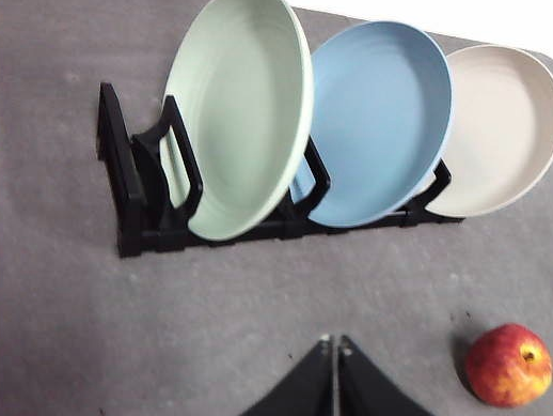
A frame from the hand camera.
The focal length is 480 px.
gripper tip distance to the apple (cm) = 34.8
